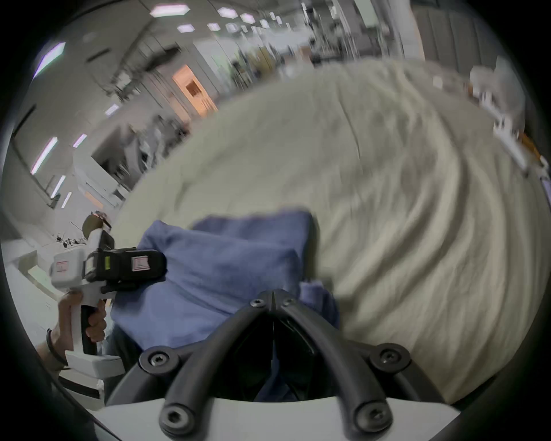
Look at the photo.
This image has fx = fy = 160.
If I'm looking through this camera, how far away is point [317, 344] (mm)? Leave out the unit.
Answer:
53
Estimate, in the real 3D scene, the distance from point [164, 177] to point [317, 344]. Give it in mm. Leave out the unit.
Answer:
672
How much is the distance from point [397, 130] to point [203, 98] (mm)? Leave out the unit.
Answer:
7702
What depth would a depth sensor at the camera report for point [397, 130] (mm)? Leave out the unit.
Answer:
169
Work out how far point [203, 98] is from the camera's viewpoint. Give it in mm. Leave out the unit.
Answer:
5098
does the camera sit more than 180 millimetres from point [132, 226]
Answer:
yes
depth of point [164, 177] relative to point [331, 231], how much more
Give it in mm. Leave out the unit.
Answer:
367
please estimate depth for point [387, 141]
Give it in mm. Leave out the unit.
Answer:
168
